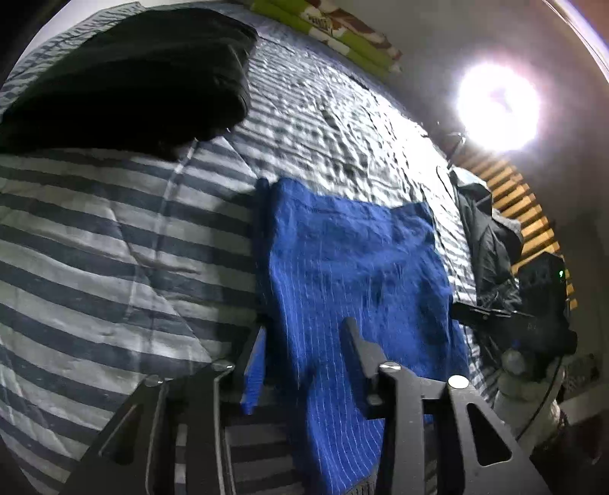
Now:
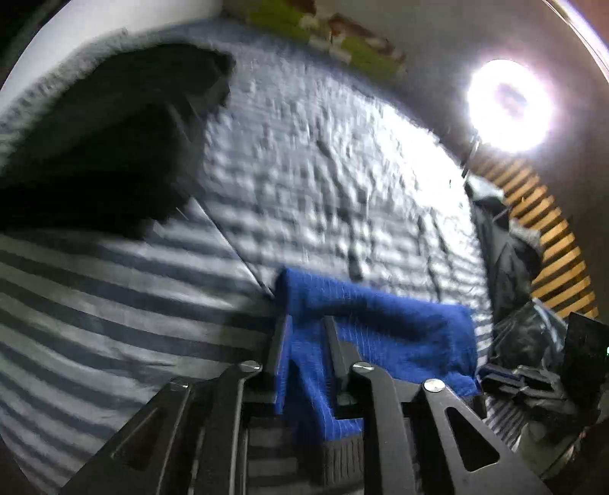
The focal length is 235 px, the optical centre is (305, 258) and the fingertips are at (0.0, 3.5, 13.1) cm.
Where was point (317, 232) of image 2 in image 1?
[328, 180]
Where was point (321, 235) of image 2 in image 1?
[330, 182]
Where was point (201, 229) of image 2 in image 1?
[229, 160]
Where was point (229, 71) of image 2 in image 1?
[254, 39]
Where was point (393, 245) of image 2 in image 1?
[390, 203]
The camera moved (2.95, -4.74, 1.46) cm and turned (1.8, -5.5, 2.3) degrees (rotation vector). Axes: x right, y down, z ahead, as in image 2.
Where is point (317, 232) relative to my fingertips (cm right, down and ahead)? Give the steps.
Match in image 1: (328, 180)
Lens distortion: too large to triangulate
Estimated depth ~ 19.9 cm
Right of the camera = (x - centre x) * depth / focal length = (317 - 305) * 19.9 / 235 = 1.0 cm
Down from the camera = (y - centre y) * depth / focal length = (232 - 258) * 19.9 / 235 = -2.2 cm
From the fingertips = (right, down, depth) - fingertips = (1.0, -2.2, 19.9) - (0.0, 3.5, 13.1) = (1.0, -5.7, 6.8) cm
Between the fingers? no
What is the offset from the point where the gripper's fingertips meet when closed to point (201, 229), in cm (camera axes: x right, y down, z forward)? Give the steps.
Match in image 1: (229, 160)
Lens distortion: too large to triangulate
Estimated depth ~ 15.2 cm
Right of the camera ~ -7.3 cm
Down from the camera ~ -2.0 cm
From the fingertips = (right, down, depth) - fingertips = (-7.3, -2.0, 15.2) - (0.0, 3.5, 13.1) = (-7.3, -5.5, 2.1) cm
Between the fingers? no
